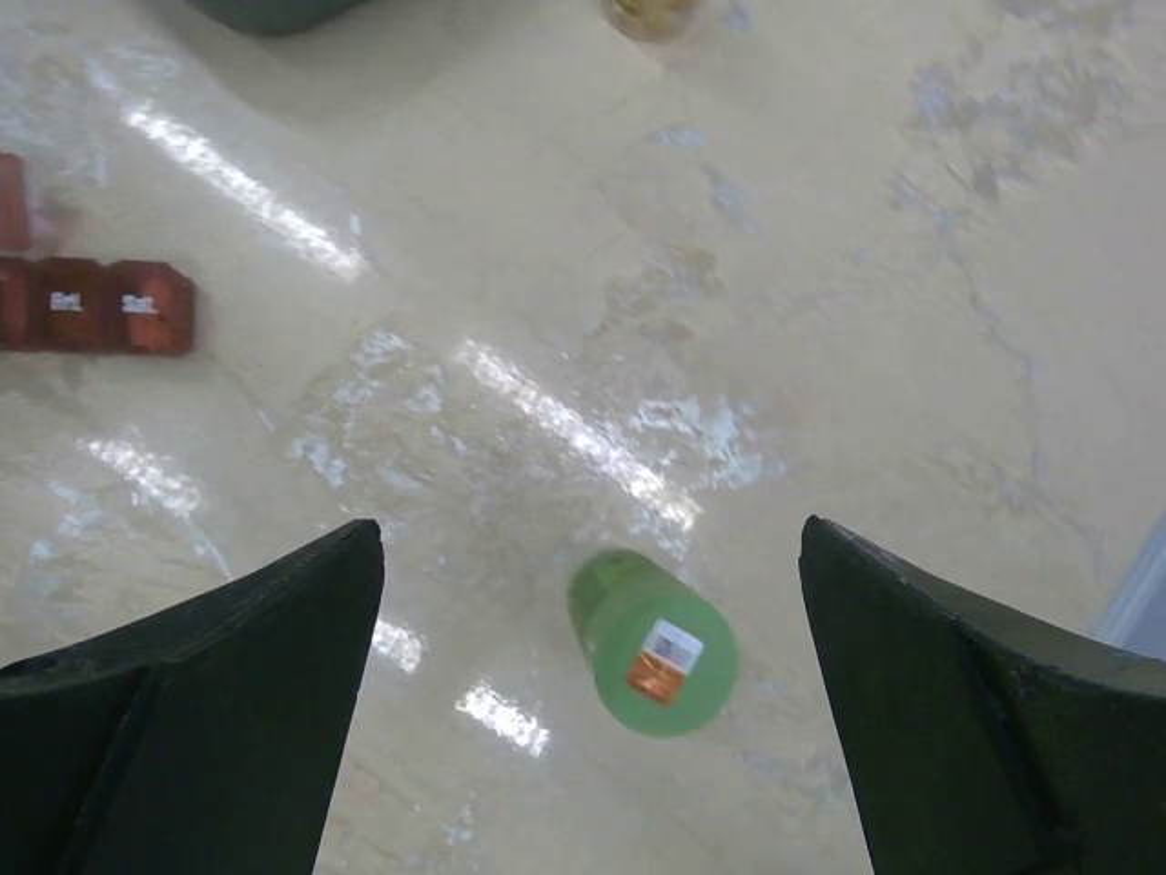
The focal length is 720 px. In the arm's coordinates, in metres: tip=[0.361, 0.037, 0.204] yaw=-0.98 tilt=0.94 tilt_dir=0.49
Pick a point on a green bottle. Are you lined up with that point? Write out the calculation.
Green bottle: pixel (658, 646)
Spot straight below the gripper: (543, 509)
Offset right in the image ≈ 0.033 m
Offset up in the image ≈ -0.043 m
Image right, in the arm's axes = (cos(yaw), sin(yaw)) = (cos(-0.98), sin(-0.98)) = (0.557, -0.830)
Image up, in the arm's axes = (-sin(yaw), cos(yaw)) = (0.830, 0.557)
Move = offset right × image right + offset up × image up = 0.033 × (0.557, -0.830) + (-0.043) × (0.830, 0.557) = (-0.017, -0.051) m
Goal = tip + move = (0.361, 0.037) + (-0.017, -0.051) = (0.344, -0.014) m
Distance to move = √((-0.017)² + (-0.051)²) = 0.054 m
Lined up (within 0.02 m)? 0.054 ≥ 0.02, so no
